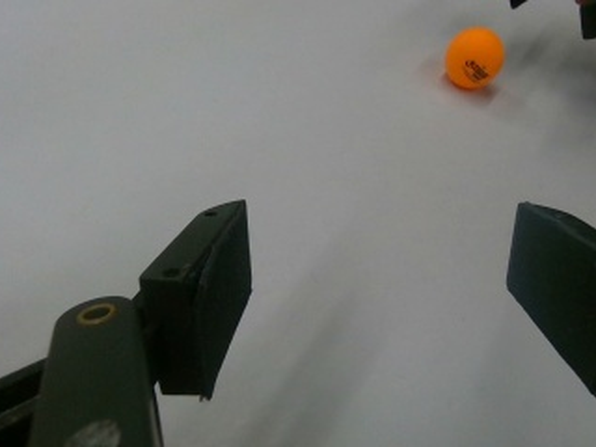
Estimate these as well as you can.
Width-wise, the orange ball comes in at 3.9 centimetres.
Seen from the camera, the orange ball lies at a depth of 27.0 centimetres.
